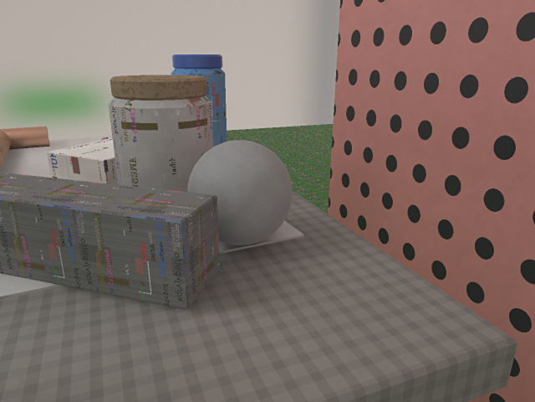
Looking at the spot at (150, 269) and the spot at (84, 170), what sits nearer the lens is the spot at (150, 269).
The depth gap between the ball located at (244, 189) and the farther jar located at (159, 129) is seven centimetres.
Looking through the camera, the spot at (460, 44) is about forty-six centimetres away.
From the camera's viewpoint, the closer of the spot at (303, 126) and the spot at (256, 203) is the spot at (256, 203).
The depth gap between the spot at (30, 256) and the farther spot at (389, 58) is thirty-five centimetres.
